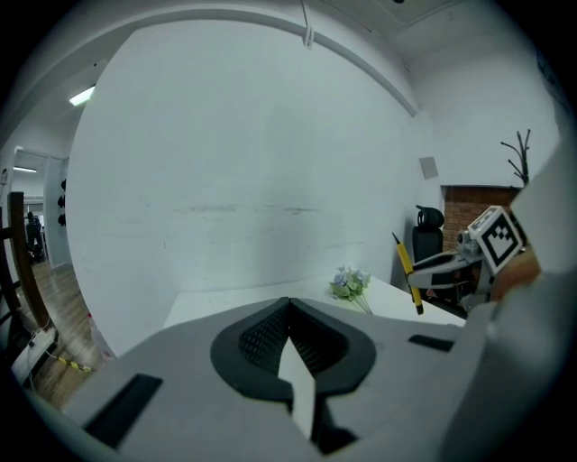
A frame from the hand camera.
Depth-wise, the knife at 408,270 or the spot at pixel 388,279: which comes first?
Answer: the knife at 408,270
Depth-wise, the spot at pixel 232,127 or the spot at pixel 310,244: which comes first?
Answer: the spot at pixel 232,127
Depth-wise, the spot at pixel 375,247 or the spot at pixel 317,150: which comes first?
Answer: the spot at pixel 317,150
